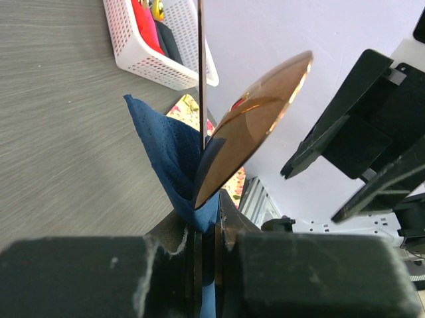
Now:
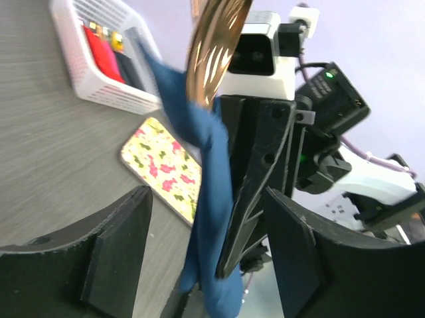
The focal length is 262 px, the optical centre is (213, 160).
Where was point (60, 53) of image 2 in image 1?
[101, 19]
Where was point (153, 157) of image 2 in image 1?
hidden
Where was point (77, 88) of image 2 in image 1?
[117, 57]
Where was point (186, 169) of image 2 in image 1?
hidden
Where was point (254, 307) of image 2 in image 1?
hidden
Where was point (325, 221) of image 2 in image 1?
on the gripper
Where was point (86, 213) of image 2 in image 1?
[120, 189]
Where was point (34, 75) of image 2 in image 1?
[76, 40]
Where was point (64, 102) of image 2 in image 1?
[103, 71]
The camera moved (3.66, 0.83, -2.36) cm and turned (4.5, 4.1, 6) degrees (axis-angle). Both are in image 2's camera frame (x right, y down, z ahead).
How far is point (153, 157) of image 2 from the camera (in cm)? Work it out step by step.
Same point in image 1: hidden, so can't triangulate
Estimated depth ≈ 64.6 cm
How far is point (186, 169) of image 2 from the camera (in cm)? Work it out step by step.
Same point in image 1: hidden, so can't triangulate
Estimated depth ≈ 73.9 cm
